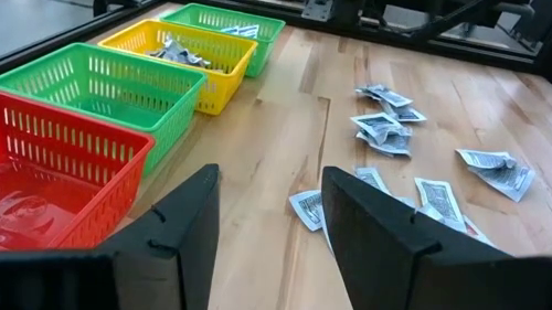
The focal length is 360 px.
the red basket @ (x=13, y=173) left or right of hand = left
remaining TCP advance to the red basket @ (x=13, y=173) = 154 millimeters
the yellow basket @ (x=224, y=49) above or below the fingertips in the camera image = above
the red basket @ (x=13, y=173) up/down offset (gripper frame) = down 83 millimeters
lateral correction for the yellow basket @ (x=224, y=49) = left
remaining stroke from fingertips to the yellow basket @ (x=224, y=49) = 369 millimeters
